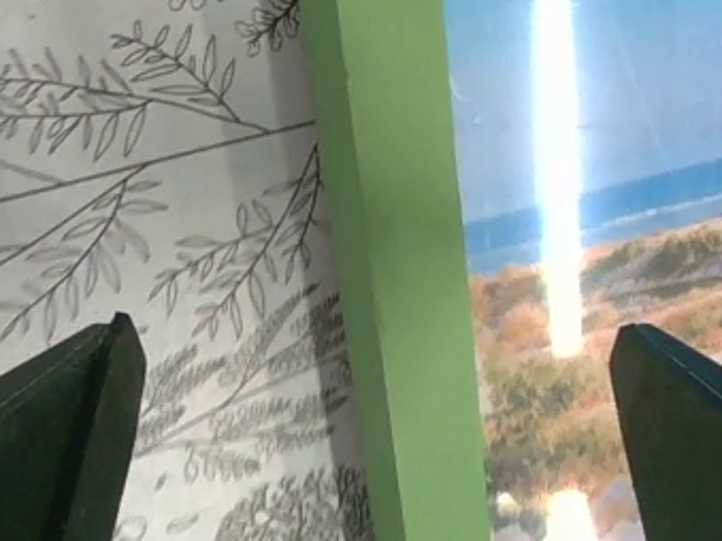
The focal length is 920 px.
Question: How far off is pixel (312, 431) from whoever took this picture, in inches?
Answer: roughly 8 inches

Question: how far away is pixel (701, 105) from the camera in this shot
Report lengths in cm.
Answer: roughly 21 centimeters

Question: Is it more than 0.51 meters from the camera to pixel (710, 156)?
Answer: no

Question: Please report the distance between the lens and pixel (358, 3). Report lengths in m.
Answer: roughly 0.16 meters

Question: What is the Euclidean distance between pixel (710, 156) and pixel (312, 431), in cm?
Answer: roughly 12 centimeters

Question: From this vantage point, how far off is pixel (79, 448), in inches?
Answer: roughly 5 inches

